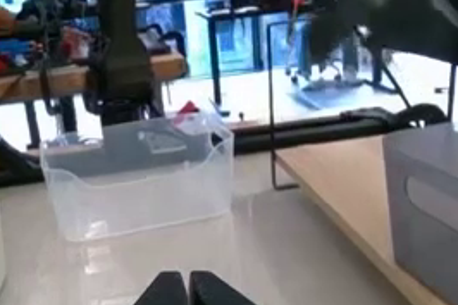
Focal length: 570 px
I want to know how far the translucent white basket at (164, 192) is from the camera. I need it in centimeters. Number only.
58.1
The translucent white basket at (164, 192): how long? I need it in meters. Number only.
0.189
